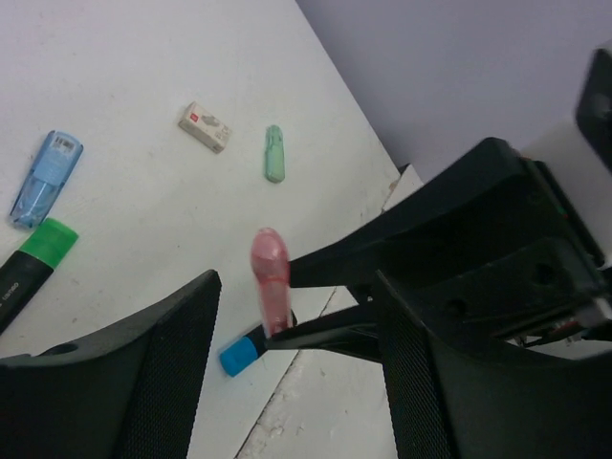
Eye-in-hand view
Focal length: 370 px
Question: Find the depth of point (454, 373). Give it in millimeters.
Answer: 71 mm

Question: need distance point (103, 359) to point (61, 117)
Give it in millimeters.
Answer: 334 mm

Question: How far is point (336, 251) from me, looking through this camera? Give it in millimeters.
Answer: 169 mm

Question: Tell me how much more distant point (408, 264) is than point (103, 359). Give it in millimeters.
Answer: 125 mm

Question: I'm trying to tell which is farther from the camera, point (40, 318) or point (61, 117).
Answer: point (61, 117)

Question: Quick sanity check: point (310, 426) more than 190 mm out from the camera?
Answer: yes

